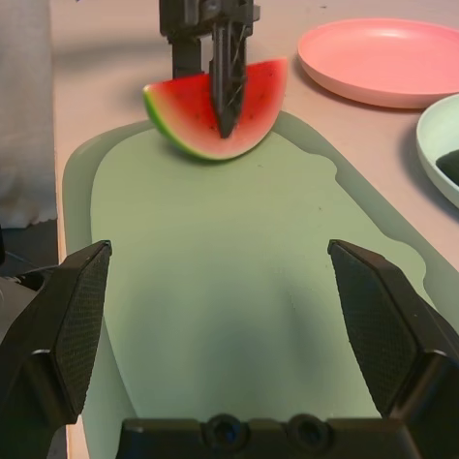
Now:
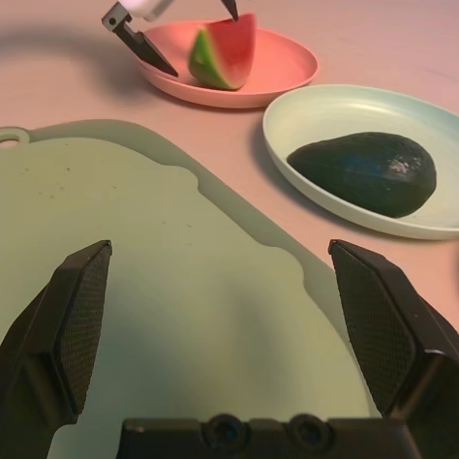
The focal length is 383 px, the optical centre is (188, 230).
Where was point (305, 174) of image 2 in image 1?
[452, 178]
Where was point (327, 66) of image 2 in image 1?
out of view
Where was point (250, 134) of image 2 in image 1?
[403, 133]
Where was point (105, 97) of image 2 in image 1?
hidden
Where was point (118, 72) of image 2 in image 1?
hidden
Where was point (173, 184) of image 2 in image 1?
[313, 171]
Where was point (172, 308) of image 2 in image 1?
[290, 271]
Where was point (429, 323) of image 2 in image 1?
on the gripper
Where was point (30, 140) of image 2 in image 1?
hidden
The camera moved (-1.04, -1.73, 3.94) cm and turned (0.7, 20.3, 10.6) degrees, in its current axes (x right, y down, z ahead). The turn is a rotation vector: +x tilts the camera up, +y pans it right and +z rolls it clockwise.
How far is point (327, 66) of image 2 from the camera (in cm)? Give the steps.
Same point in image 1: out of view, so can't triangulate
Depth by eye ≈ 44.1 cm
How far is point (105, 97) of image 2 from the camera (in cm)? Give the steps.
Same point in image 1: hidden, so can't triangulate
Depth by eye ≈ 36.3 cm
